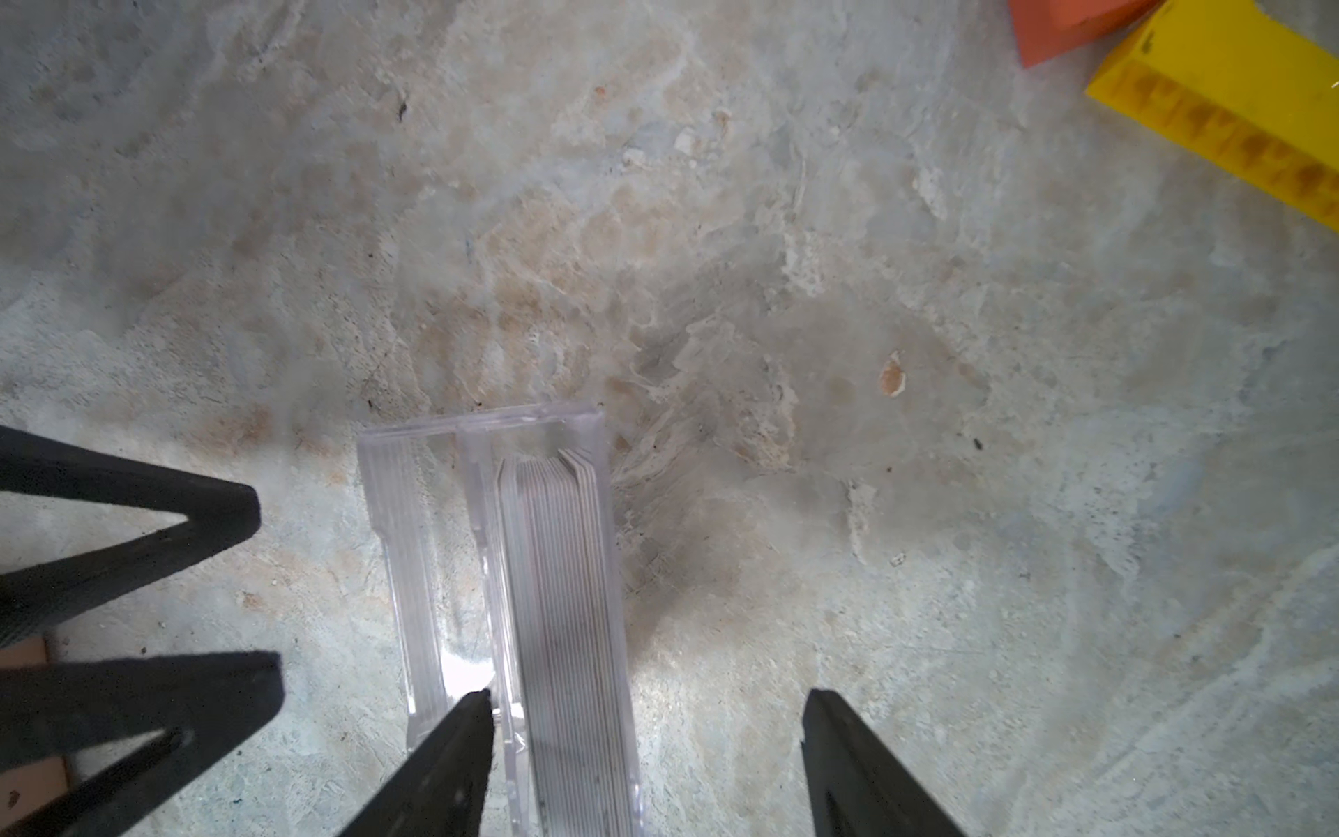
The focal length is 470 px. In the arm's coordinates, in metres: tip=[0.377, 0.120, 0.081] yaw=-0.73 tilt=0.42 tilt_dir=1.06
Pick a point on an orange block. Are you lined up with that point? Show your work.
Orange block: pixel (1057, 30)
Spot straight below the gripper: (670, 589)
Gap right in the picture: about 0.101 m
Gap up in the picture: about 0.151 m
Picture right, in the arm's axes = (cos(yaw), sin(yaw)) = (cos(-0.73), sin(-0.73)) = (0.745, -0.667)
Picture up, in the arm's axes = (-sin(yaw), cos(yaw)) = (0.667, 0.745)
Move = gap right * picture right + gap up * picture up = 0.101 * (0.745, -0.667) + 0.151 * (0.667, 0.745) = (0.176, 0.045) m
Goal = tip + move = (0.377, 0.120) + (0.176, 0.045) = (0.553, 0.165) m
Length of the move = sqrt(0.176^2 + 0.045^2) = 0.182 m
Lined up (within 0.02 m)? 0.182 >= 0.02, so no
